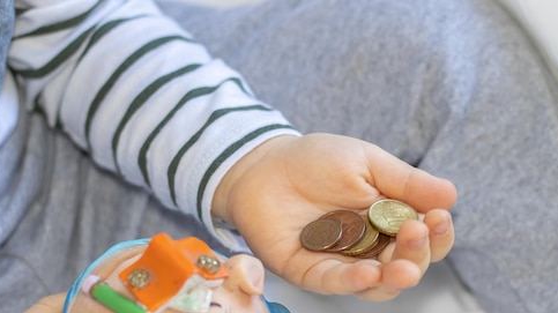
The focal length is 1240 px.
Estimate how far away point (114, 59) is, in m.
0.69
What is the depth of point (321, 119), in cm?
71.6
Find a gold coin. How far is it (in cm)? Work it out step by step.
Position in the image: (389, 215)
Endpoints: (367, 216), (416, 213)
Span in pixels = √((416 - 367)² + (216 - 213)²) = 49 px
True span ≈ 2.3 cm
Depth = focal length × true span / span in pixels = 1240 × 2.3 / 49 = 58.2 cm
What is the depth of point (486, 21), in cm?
71.4
